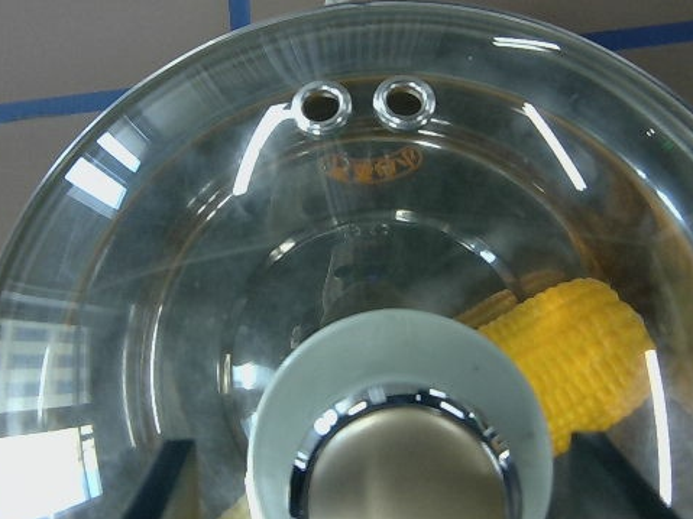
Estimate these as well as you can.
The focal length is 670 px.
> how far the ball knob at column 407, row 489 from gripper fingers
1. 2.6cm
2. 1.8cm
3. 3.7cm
3
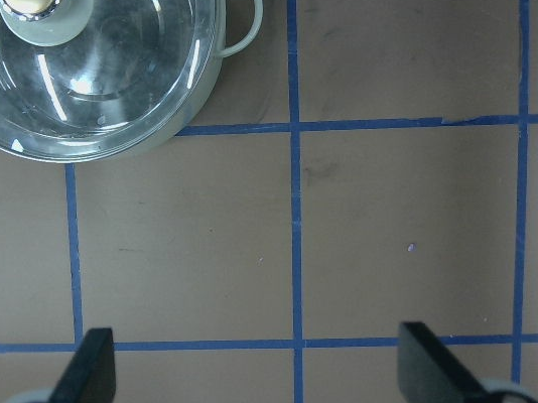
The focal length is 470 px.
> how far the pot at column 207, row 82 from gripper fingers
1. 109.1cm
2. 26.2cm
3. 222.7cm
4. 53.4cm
2
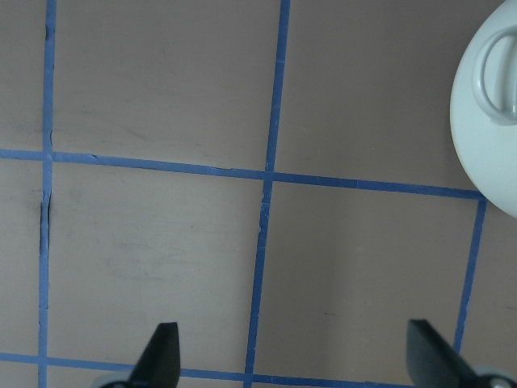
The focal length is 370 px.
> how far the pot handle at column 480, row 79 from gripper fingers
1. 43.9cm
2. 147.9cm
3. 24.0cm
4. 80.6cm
3
